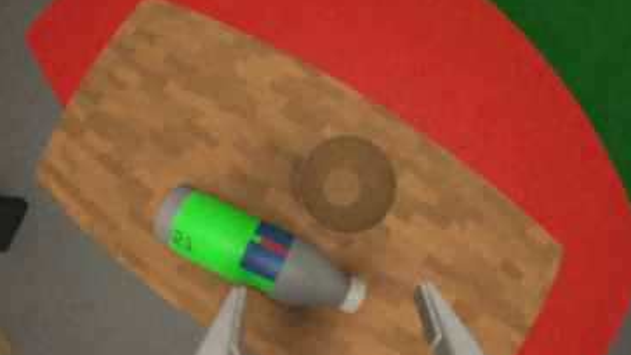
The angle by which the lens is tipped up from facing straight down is 8 degrees.
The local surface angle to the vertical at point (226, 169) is 90 degrees.
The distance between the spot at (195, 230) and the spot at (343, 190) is 13.3 centimetres.
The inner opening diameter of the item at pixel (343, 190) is 7.9 centimetres.
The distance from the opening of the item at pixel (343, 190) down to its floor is 3.4 centimetres.
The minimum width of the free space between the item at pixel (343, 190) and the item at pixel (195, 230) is 1.6 centimetres.
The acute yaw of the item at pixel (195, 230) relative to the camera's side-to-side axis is 24 degrees.
